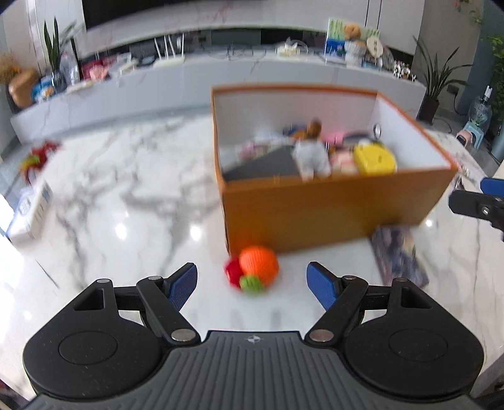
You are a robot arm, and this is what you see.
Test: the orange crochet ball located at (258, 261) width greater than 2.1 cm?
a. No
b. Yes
b
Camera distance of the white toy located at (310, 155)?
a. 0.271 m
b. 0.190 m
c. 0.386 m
a
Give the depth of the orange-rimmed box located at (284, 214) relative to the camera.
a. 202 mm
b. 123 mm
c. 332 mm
a
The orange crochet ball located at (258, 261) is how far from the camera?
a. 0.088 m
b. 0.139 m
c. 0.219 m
c
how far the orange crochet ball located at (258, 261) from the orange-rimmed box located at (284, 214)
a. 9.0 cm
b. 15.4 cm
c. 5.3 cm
c
